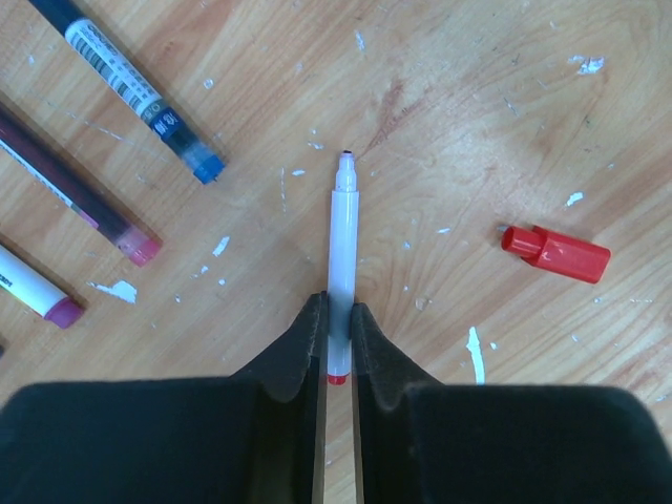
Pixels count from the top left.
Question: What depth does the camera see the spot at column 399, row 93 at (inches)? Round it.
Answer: 5 inches

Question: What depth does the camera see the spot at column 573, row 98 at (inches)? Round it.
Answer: 5 inches

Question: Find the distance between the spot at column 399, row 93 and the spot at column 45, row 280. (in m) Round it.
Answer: 0.14 metres

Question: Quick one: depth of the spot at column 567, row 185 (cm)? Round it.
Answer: 14 centimetres

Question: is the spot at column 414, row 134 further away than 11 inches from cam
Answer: no

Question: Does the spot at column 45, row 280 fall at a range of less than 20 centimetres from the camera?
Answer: yes

